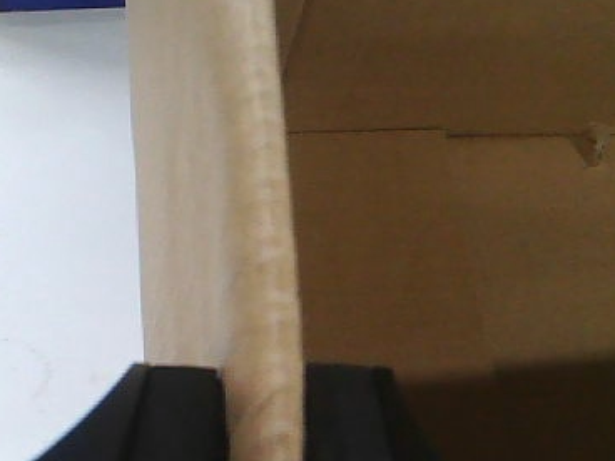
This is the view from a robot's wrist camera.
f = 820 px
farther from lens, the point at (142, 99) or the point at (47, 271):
The point at (47, 271).
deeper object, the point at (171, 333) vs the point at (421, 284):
The point at (421, 284).
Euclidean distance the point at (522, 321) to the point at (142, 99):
20.1 cm.
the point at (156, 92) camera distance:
19.9 cm.
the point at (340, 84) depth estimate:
34.3 cm.
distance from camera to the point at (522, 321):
36.9 cm.
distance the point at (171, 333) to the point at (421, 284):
21.1 cm.
